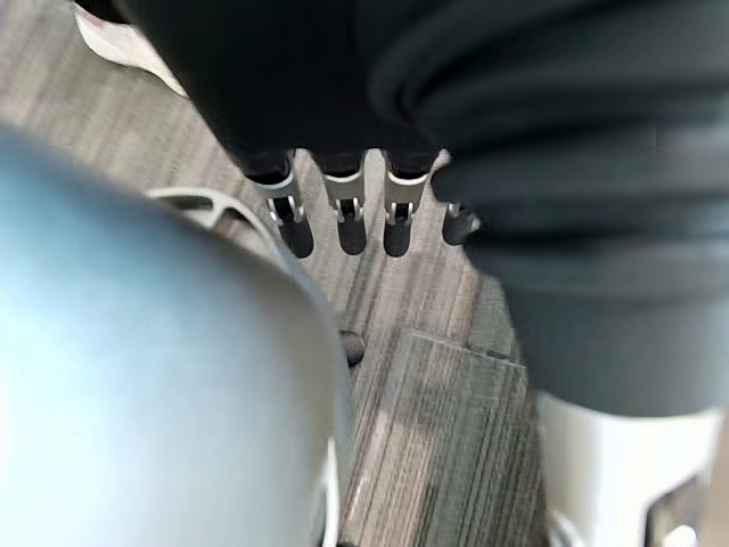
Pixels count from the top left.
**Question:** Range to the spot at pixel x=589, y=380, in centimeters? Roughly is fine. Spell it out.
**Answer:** Six centimetres.

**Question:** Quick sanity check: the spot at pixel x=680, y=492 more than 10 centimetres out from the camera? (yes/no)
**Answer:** No.

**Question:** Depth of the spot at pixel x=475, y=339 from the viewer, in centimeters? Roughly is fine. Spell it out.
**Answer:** Fifty-six centimetres.

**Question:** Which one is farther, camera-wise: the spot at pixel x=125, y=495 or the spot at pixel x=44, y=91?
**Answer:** The spot at pixel x=44, y=91.

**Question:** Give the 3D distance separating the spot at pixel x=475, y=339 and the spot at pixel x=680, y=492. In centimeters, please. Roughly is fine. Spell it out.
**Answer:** Fifty-one centimetres.

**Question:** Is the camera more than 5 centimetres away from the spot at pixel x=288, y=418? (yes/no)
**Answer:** Yes.

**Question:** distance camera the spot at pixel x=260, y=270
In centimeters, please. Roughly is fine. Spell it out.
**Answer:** Thirteen centimetres.

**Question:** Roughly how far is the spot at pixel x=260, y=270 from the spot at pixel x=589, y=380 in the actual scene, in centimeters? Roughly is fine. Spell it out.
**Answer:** Eleven centimetres.

